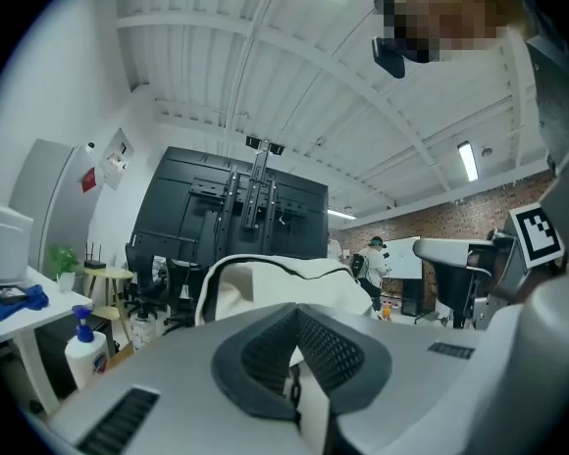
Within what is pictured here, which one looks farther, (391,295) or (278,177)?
(391,295)

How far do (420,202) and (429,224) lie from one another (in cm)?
62.1

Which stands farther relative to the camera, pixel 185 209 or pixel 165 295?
pixel 165 295

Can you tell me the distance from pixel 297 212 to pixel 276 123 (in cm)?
176.4

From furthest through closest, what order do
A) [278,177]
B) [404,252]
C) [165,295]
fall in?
1. [404,252]
2. [165,295]
3. [278,177]

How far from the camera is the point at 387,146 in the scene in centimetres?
190.0

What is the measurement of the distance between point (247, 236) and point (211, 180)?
369 millimetres

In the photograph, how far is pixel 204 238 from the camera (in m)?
0.725

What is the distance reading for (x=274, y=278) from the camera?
0.209 meters

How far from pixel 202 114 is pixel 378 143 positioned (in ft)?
8.939

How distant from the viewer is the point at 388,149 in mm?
1950

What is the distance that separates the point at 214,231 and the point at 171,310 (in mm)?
1229

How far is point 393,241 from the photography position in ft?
9.622

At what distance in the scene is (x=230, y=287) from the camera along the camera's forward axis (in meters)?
0.189

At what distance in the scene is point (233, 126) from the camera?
6.549 feet

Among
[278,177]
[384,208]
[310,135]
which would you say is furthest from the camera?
[384,208]

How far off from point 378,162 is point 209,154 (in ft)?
9.060

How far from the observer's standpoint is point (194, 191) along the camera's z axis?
2.338ft

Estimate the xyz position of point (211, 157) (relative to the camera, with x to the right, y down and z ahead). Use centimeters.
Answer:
(-48.4, -45.9, 87.6)

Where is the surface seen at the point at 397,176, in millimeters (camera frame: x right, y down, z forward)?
(2389, -1108, 2544)

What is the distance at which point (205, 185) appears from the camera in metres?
0.738

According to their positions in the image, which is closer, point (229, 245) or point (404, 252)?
point (229, 245)

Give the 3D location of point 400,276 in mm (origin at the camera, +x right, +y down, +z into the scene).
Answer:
(2524, 1075, 2601)
